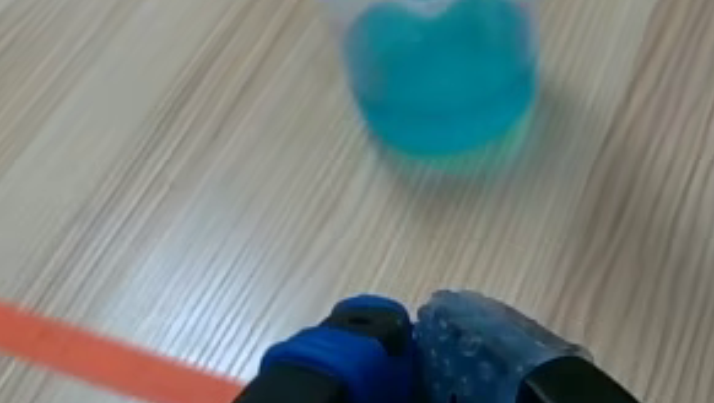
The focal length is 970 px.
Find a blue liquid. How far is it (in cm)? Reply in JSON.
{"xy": [440, 82], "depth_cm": 35.6}
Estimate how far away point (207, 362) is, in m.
0.357
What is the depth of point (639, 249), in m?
0.356
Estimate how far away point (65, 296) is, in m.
0.387
